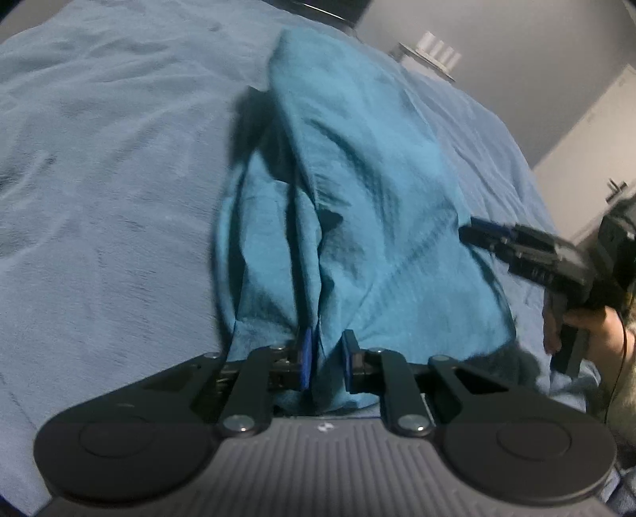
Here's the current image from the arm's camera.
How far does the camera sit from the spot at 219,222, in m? 0.224 m
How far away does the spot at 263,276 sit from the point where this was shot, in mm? 161 mm
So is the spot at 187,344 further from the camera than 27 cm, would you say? no
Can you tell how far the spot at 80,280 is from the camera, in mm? 153 mm
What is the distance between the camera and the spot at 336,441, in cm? 5.7 cm
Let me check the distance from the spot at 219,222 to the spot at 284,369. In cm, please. 16.1 cm
